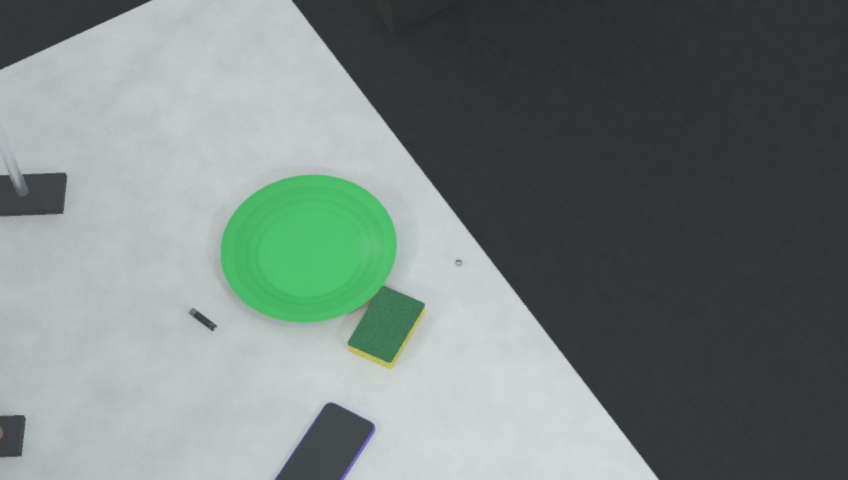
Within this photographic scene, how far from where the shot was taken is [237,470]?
213.6 cm

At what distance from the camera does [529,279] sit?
3.17 metres

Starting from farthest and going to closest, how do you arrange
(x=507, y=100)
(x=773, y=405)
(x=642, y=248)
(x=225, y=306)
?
(x=507, y=100), (x=642, y=248), (x=773, y=405), (x=225, y=306)

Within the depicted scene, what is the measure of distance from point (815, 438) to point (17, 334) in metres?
1.47

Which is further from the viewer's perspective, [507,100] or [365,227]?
[507,100]

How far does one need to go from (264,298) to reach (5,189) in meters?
0.43

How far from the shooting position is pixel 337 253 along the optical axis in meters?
2.31

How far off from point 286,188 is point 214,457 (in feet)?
1.39

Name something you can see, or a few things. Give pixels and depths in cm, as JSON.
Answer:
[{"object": "plate", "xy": [308, 248], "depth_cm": 231.8}]

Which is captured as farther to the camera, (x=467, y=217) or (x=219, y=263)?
(x=467, y=217)

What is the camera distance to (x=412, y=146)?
132.18 inches

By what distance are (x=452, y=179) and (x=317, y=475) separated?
50.32 inches

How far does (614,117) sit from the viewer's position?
3385 millimetres

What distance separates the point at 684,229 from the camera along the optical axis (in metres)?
3.23

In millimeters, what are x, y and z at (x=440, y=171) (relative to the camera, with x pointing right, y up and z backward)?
(33, 138, -3321)

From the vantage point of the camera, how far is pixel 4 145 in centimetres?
226.6

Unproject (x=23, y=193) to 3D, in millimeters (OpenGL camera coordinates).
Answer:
(-576, 67, -2362)

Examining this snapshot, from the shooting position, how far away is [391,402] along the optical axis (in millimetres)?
2185
